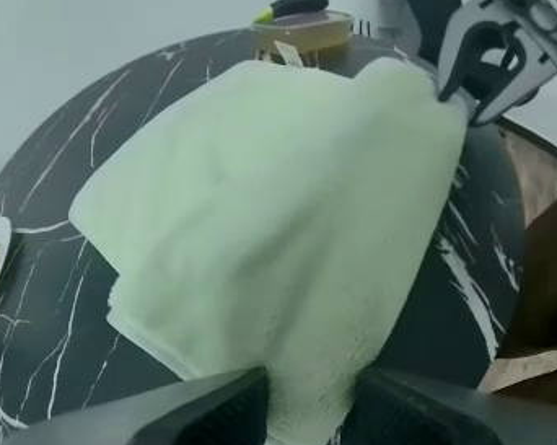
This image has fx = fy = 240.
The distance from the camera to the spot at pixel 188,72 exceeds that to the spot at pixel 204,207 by 229 millimetres.
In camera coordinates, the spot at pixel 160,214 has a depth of 175 millimetres.
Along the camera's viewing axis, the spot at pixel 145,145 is 237 millimetres out.
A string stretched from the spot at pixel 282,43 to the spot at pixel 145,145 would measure 265 millimetres.
